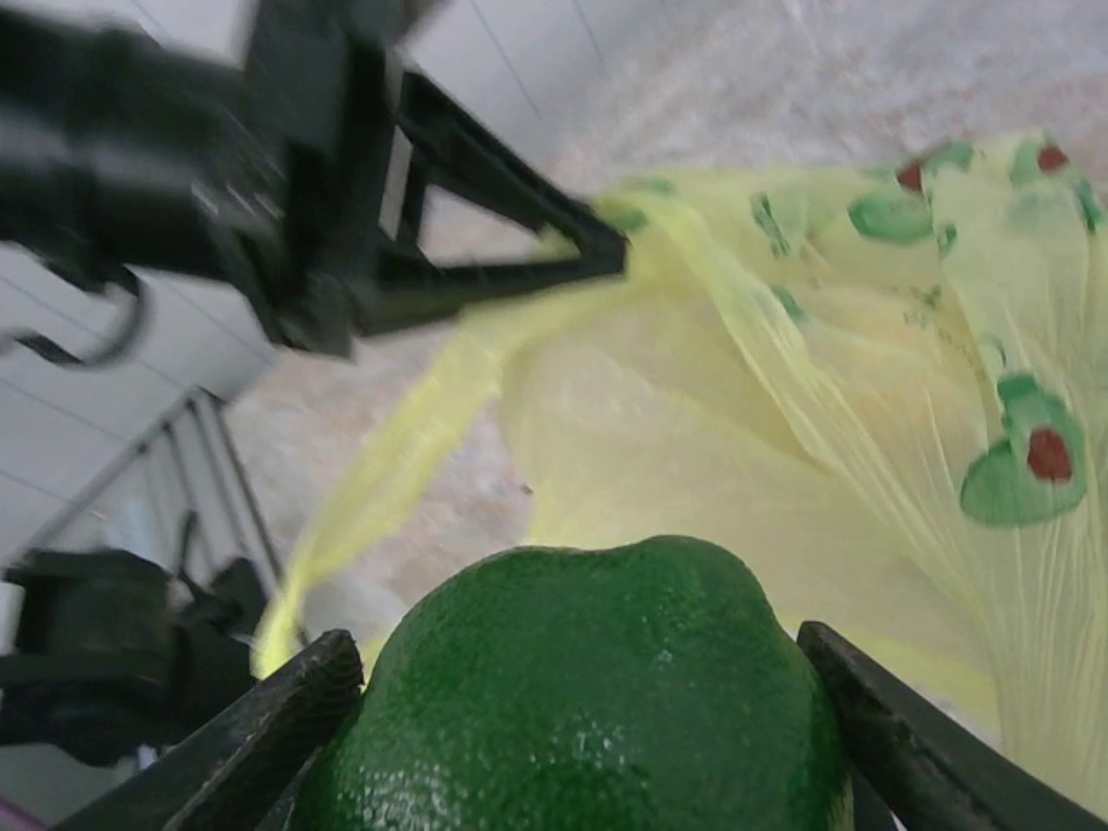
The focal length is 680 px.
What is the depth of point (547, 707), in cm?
6.7
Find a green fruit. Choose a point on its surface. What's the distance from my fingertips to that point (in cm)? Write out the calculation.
Where the fingertips would meet: at (575, 663), depth ≈ 9.5 cm
Green fruit: at (580, 667), depth ≈ 7.0 cm
Forward = object depth - fingertip depth = 7.0 - 9.5 = -2.5 cm
Right of the fingertips ≈ 0.0 cm
Down from the fingertips ≈ -0.9 cm
Distance = √(forward² + right² + down²) = √((-2.5)² + 0.0² + (-0.9)²) = 2.7 cm
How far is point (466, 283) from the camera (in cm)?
17.5
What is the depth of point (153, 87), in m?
0.151
